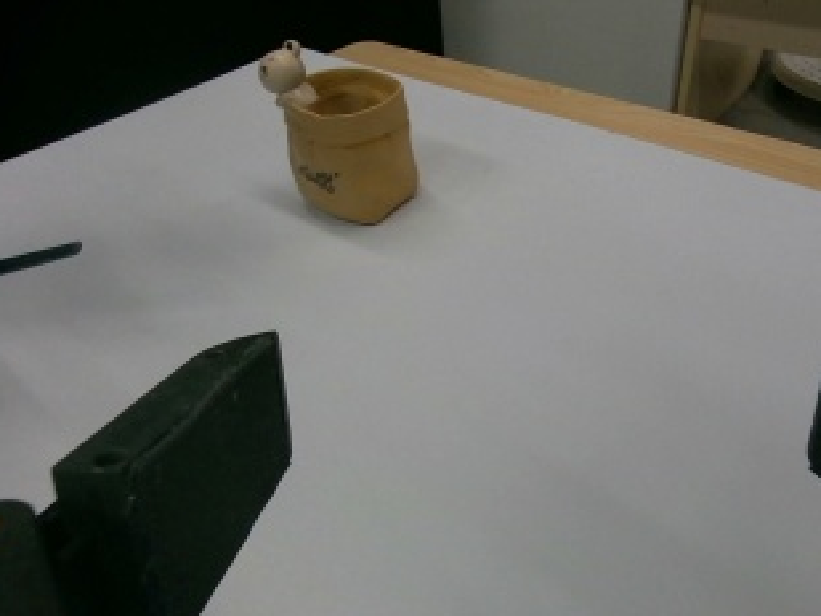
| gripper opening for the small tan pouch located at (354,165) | 7.4 centimeters |
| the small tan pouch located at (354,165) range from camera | 34.9 centimeters |
